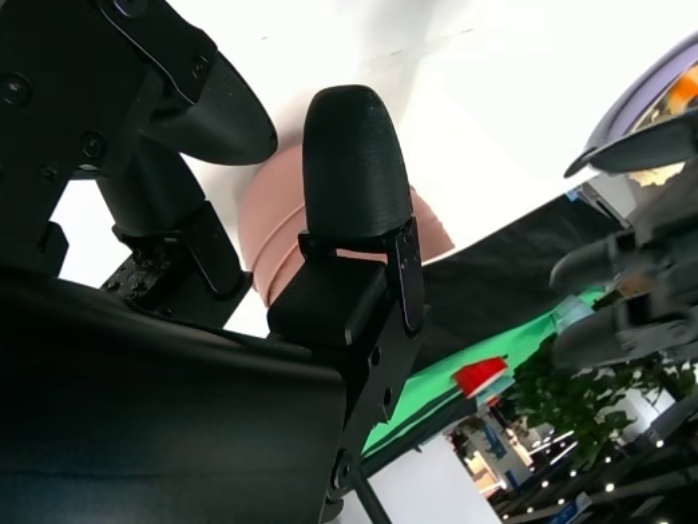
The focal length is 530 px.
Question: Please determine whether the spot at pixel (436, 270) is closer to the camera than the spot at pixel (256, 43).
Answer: No.

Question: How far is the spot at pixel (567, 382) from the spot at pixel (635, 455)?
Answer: 181.2 cm.

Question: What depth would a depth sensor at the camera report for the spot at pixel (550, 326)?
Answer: 108.3 cm.

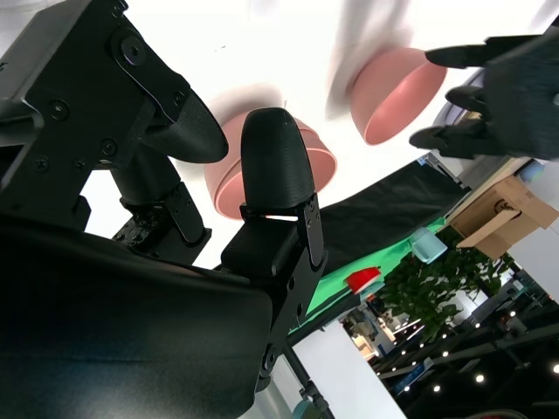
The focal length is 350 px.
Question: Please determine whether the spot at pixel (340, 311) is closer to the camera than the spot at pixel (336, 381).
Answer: Yes.

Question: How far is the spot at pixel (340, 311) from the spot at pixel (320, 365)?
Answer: 105.0 cm.

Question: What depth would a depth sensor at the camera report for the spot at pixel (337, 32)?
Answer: 31.9 cm.

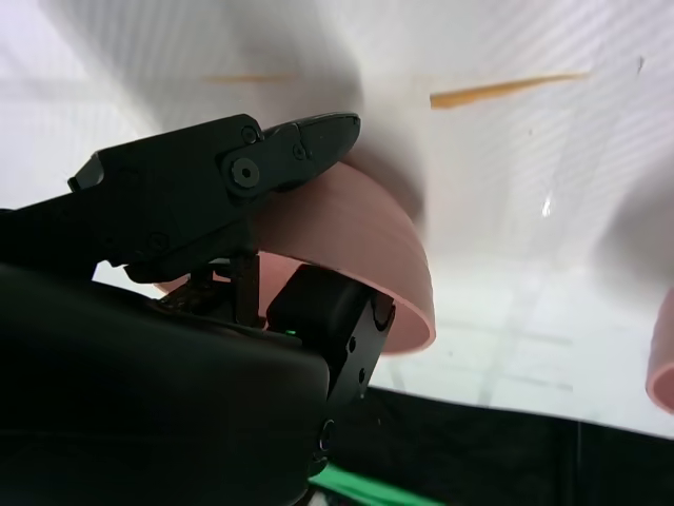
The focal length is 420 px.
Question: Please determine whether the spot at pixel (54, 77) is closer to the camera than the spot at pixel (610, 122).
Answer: No.

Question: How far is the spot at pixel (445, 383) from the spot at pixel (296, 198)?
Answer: 34.9 cm.

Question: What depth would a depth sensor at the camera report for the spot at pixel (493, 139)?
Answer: 15.0 cm.

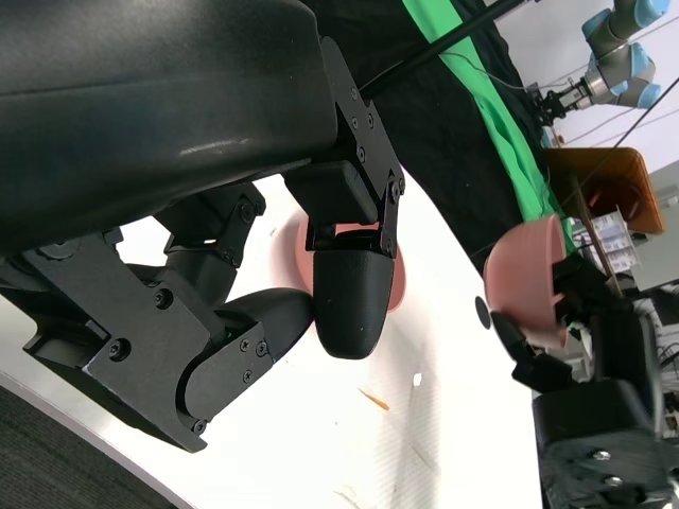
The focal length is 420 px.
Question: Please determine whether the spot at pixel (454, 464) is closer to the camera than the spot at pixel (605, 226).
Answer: Yes.

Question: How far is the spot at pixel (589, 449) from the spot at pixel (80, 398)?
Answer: 24.9 cm.

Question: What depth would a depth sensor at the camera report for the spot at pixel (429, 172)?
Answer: 102.1 cm.

